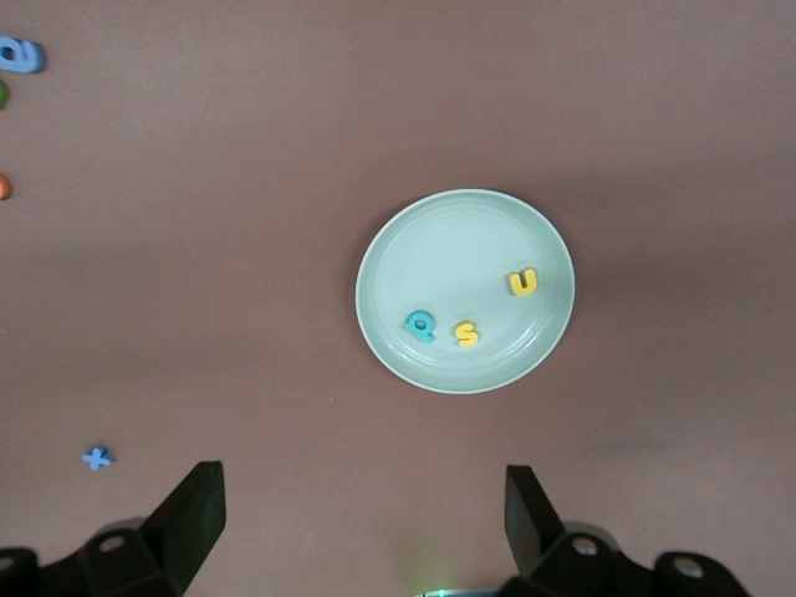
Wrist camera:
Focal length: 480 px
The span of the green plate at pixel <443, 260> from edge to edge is 7.7 inches.
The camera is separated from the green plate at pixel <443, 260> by 17.4 inches.
